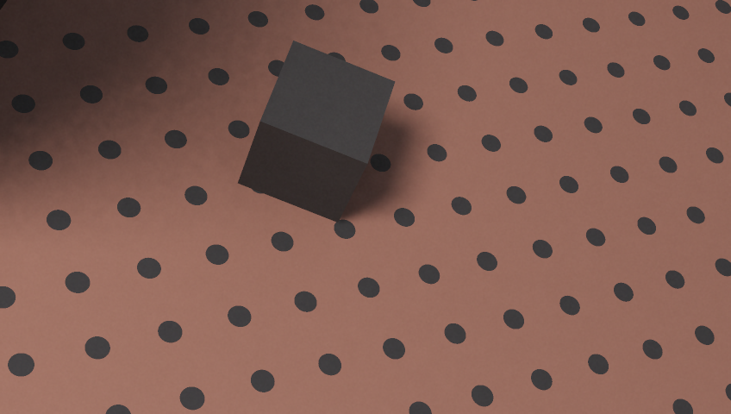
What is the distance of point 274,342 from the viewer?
22.07 inches

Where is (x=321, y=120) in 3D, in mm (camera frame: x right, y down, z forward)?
(-19, -38, 568)

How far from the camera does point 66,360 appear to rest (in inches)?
20.86

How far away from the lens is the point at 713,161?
69.1cm

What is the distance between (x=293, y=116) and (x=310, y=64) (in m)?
0.032

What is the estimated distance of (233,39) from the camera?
0.644 metres

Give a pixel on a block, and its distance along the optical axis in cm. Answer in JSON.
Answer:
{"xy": [316, 132], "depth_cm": 56.4}

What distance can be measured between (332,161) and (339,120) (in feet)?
0.062

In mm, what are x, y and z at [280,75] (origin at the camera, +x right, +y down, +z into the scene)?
(-38, -59, 575)

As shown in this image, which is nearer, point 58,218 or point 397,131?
point 58,218

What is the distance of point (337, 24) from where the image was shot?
2.193 feet

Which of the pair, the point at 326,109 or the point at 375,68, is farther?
the point at 375,68

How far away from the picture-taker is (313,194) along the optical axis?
0.591m

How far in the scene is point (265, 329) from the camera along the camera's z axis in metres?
0.563

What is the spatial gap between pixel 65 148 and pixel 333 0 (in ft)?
0.565

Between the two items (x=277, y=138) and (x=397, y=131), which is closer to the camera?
(x=277, y=138)

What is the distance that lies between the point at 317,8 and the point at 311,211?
126mm

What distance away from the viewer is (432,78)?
2.187 ft
